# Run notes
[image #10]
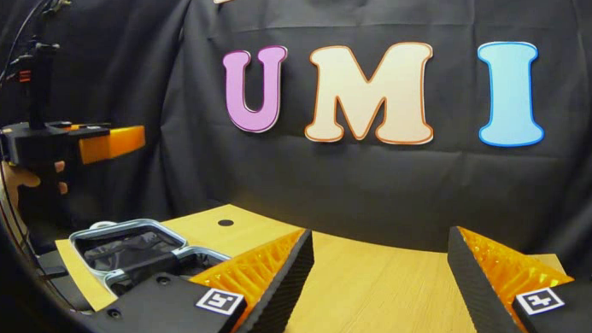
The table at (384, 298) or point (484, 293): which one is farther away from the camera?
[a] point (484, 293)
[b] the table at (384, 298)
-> b
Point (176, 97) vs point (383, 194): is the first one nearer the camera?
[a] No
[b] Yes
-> a
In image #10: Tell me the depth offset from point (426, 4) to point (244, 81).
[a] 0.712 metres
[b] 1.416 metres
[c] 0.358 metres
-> c
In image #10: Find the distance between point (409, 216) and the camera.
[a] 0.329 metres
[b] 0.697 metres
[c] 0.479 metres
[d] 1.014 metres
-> b
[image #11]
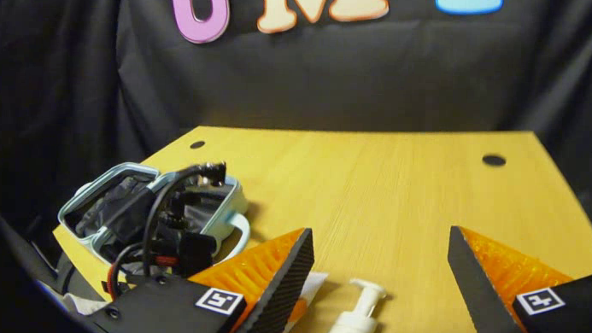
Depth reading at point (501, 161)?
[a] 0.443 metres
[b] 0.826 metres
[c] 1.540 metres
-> a
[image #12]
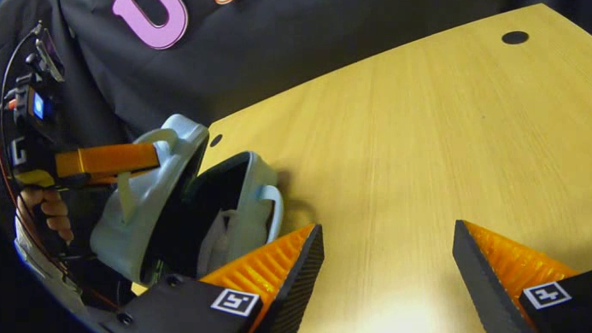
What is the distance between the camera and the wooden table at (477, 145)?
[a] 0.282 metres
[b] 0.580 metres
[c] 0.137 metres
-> a
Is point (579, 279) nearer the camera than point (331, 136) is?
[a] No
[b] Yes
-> b
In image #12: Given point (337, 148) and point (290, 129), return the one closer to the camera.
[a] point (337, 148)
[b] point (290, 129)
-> a
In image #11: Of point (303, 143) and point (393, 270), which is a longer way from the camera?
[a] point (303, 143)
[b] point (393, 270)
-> a
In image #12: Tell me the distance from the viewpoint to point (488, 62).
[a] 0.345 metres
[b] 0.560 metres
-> a
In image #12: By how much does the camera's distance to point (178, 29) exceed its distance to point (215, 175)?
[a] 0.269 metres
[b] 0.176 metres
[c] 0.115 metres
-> b
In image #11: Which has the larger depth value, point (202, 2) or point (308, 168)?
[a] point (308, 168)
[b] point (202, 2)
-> b
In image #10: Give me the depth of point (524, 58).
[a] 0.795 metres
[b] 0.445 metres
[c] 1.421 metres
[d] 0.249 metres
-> b
